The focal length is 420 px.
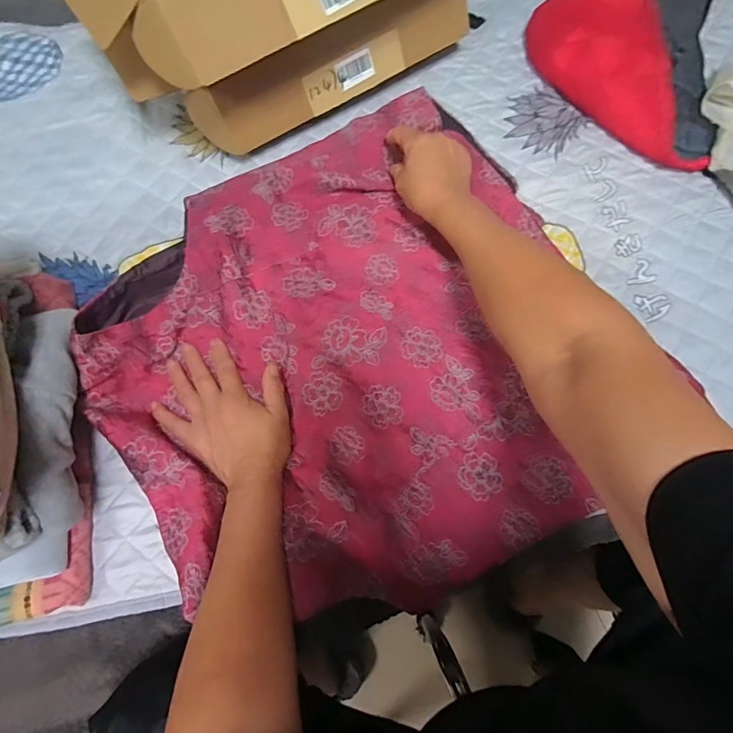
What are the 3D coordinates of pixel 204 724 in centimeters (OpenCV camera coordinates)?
(-10.6, 23.3, 27.1)

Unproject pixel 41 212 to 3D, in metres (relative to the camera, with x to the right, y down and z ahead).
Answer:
(-0.428, -0.203, 0.531)

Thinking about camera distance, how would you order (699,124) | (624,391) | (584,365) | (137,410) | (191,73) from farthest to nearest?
(699,124), (137,410), (191,73), (584,365), (624,391)

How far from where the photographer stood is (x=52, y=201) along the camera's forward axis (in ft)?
1.767

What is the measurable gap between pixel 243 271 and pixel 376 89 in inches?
13.26

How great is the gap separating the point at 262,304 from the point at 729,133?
0.617 m

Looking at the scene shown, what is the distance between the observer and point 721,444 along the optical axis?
224mm

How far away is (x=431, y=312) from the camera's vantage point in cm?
48.0

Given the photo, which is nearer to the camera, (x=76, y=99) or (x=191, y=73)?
(x=191, y=73)

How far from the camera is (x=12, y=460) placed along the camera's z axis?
331 mm

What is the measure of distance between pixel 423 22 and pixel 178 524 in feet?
2.192

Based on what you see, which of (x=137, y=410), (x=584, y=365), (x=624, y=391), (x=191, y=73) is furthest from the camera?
(x=137, y=410)

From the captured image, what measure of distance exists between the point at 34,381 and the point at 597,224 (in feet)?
2.099

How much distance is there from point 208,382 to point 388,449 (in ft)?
0.690

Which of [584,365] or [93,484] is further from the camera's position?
[93,484]

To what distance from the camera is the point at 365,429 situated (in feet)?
1.445

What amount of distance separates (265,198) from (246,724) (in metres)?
0.511

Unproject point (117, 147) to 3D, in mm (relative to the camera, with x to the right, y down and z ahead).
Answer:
(-343, -301, 556)

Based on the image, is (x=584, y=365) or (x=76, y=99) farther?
(x=76, y=99)

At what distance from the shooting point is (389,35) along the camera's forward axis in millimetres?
522

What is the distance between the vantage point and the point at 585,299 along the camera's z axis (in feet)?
1.032

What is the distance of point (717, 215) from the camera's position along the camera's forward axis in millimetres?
529

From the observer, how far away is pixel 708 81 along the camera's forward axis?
0.576 m
